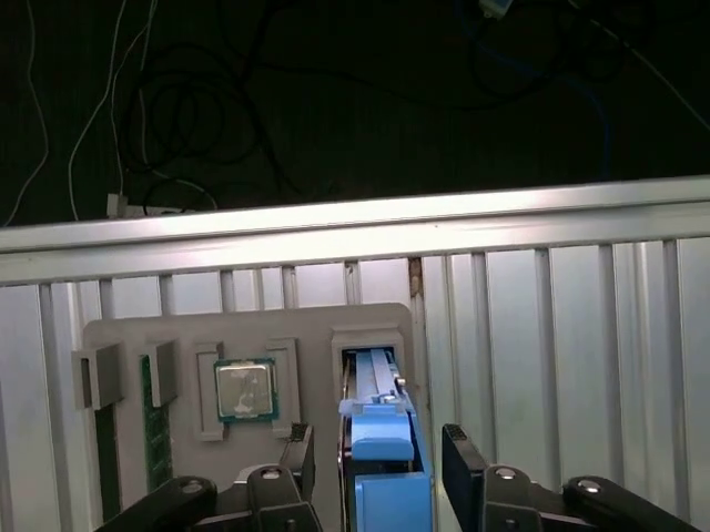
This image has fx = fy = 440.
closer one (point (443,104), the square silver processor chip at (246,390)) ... The square silver processor chip at (246,390)
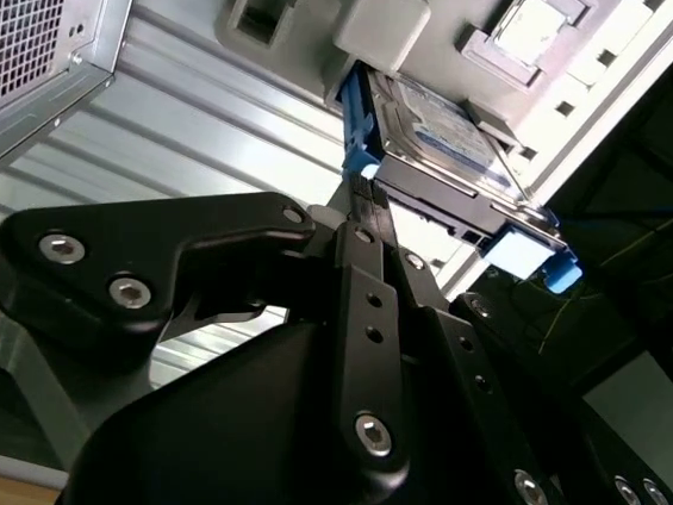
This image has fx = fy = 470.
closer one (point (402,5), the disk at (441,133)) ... Point (402,5)
